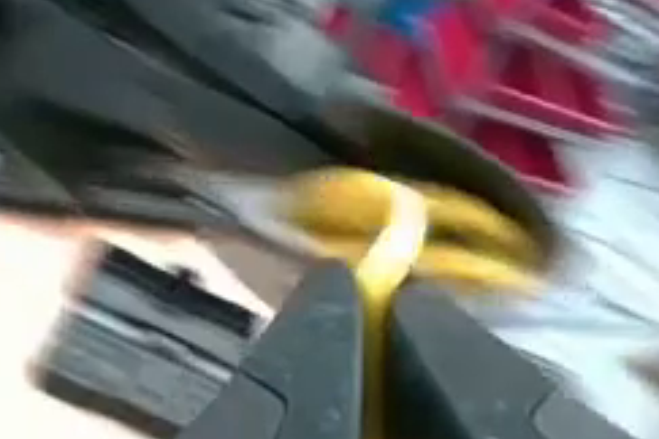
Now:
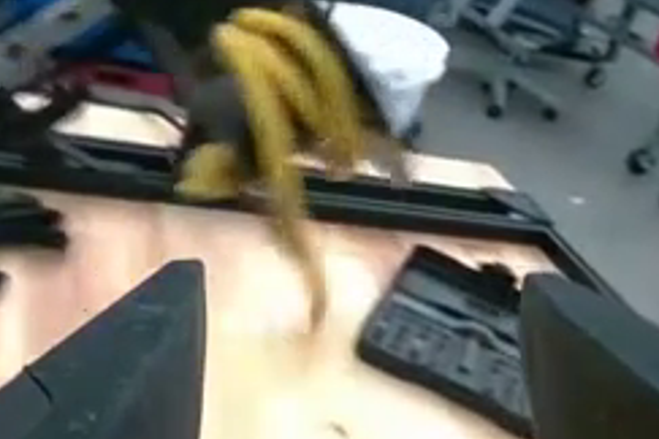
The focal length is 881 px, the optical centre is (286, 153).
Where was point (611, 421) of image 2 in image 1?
on the gripper
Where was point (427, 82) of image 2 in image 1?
hidden
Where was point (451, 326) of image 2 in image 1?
[138, 341]
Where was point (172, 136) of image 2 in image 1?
out of view
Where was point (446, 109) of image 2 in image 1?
hidden
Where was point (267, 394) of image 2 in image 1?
out of view
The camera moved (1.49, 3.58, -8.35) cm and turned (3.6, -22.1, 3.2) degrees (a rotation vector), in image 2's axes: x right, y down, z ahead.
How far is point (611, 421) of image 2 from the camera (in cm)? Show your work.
Same point in image 1: it moves with the camera, so can't triangulate
Depth by eye ≈ 8.2 cm
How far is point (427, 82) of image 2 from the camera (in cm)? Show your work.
Same point in image 1: hidden, so can't triangulate
Depth by eye ≈ 202.6 cm
